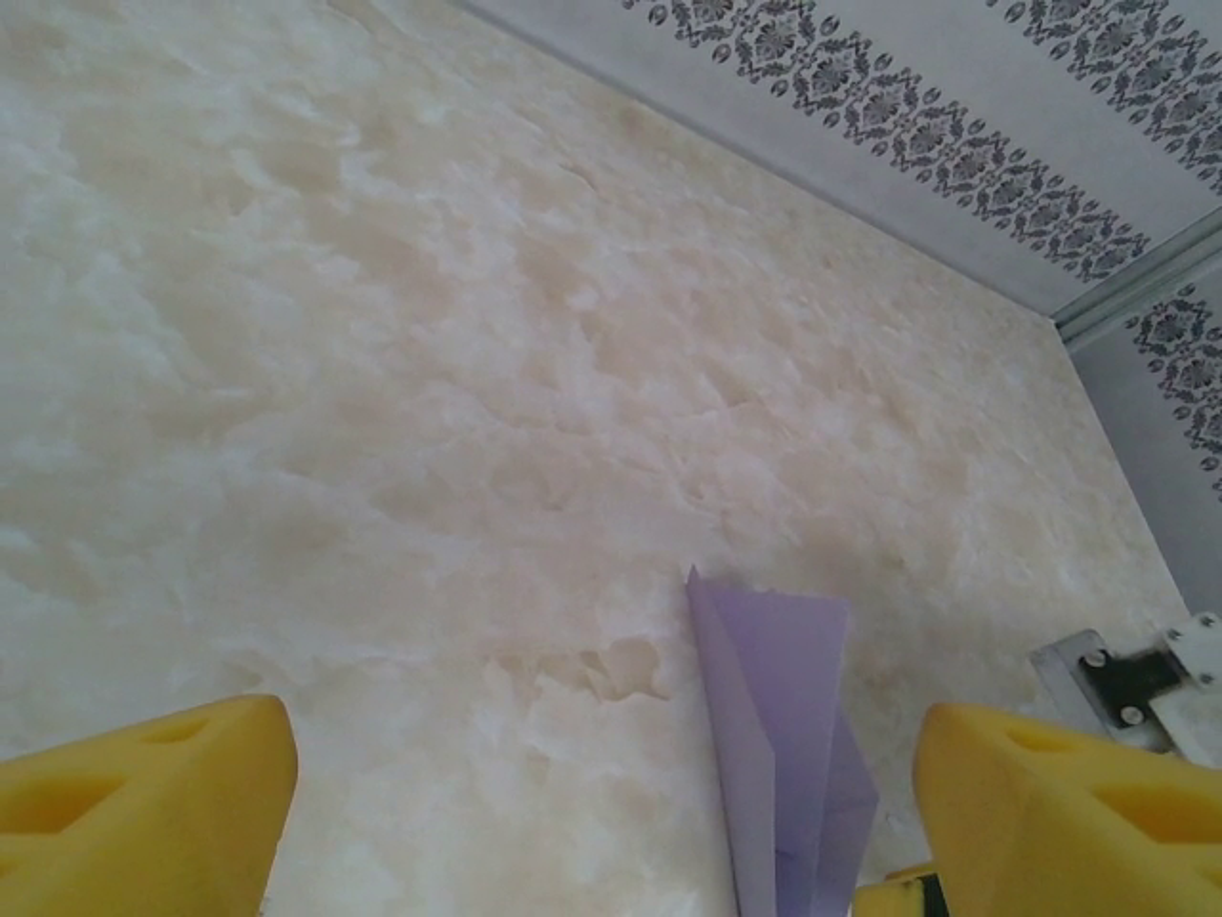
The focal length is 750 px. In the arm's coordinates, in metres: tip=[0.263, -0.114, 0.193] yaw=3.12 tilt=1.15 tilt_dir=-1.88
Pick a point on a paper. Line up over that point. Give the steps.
Paper: at (799, 797)
Where the gripper would land: (274, 874)
Error right in the picture ≈ 0.198 m
Error up in the picture ≈ 0.040 m
Picture right, in the arm's axes = (cos(yaw), sin(yaw)) = (cos(3.12), sin(3.12)) = (-1.000, 0.022)
Picture up, in the arm's axes = (-sin(yaw), cos(yaw)) = (-0.022, -1.000)
Move = error right × picture right + error up × picture up = 0.198 × (-1.000, 0.022) + 0.040 × (-0.022, -1.000) = (-0.199, -0.036) m
Target = tip + move = (0.263, -0.114) + (-0.199, -0.036) = (0.064, -0.150) m
Length of the move = √((-0.199)² + (-0.036)²) = 0.202 m
Already lined up (within 0.02 m)? 0.202 ≥ 0.02, so no
